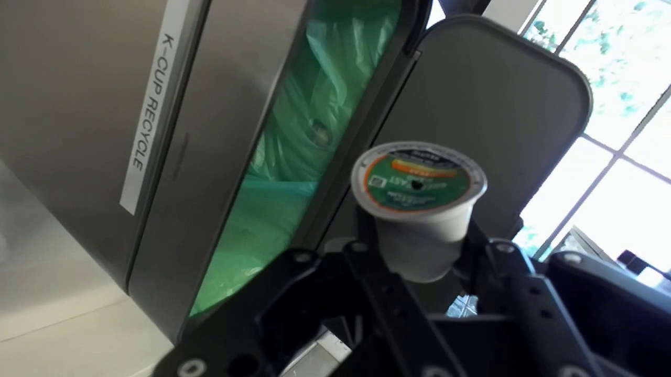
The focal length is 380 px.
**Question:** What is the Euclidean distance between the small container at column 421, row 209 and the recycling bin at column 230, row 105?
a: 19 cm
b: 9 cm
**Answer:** b

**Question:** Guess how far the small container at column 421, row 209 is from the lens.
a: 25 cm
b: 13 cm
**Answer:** b

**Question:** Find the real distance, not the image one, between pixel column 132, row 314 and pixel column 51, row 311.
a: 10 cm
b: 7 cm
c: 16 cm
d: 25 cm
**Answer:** a

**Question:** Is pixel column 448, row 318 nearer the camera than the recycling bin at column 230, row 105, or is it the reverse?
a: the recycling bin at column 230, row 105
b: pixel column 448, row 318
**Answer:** b

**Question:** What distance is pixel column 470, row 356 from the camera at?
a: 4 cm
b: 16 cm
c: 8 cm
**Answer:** c

